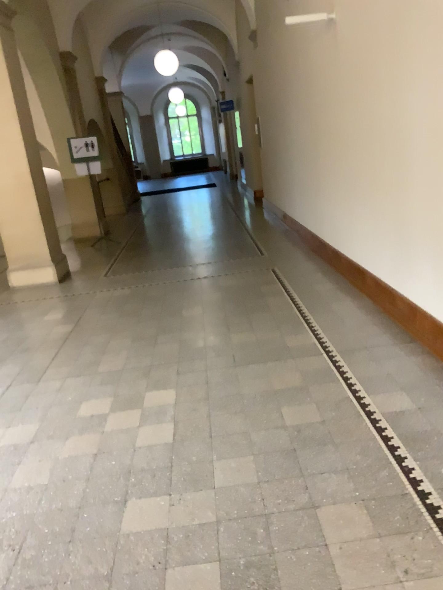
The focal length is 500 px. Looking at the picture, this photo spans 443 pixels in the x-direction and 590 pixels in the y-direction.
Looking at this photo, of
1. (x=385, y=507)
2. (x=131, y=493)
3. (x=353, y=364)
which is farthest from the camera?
(x=353, y=364)

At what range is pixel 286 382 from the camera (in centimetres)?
304

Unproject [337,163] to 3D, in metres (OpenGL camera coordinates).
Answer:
(1.12, 1.21, -4.79)

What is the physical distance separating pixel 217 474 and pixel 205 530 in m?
0.34

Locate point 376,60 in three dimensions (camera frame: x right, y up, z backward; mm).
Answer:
(1108, 1629, -3529)

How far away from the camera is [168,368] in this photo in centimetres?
344

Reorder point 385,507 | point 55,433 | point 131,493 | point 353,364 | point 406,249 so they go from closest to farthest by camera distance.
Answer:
point 385,507 → point 131,493 → point 55,433 → point 353,364 → point 406,249

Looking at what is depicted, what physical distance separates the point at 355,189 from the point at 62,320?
9.77 feet

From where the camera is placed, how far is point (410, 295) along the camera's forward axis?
340cm

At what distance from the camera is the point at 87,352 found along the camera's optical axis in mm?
3898

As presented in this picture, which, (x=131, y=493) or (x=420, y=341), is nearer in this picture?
(x=131, y=493)

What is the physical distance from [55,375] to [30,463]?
1066 millimetres

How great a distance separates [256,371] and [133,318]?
1.68 meters

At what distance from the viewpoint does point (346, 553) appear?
1772 millimetres

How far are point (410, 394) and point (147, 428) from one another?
1.45 metres

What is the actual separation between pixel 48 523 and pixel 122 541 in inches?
14.7

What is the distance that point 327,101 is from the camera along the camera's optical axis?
486cm

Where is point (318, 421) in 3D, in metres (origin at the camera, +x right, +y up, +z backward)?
(0.51, -0.70, -2.59)

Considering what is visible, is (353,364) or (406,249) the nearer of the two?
(353,364)

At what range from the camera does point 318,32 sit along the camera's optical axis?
4.85 meters

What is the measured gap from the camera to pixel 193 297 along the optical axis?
4898 millimetres

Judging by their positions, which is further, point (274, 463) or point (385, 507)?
point (274, 463)

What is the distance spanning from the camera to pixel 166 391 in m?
3.12
